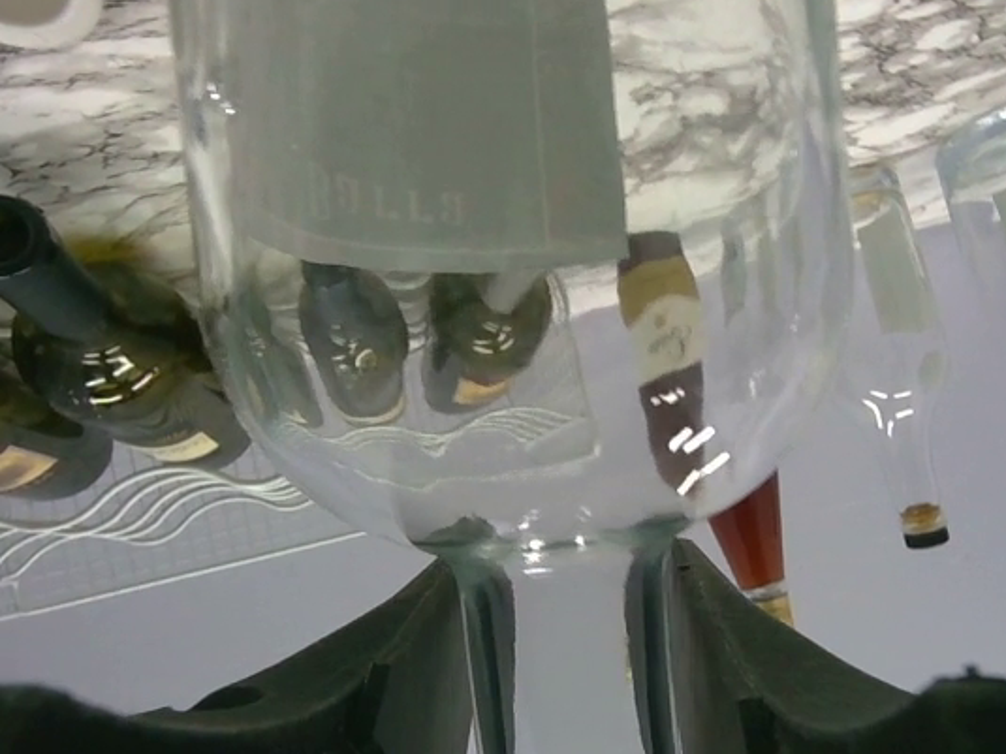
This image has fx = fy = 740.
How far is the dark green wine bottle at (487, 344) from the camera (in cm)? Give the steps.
Physical span ≈ 1.3 cm
Edges: (432, 341), (536, 348)
Apparent span = √((536 - 432)² + (348 - 341)²) = 104 px
Depth = focal length · physical span / apparent span = 740 · 1.3 / 104 = 9.2 cm
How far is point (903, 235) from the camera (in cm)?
49.3
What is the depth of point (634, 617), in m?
0.113
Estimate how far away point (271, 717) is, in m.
0.058
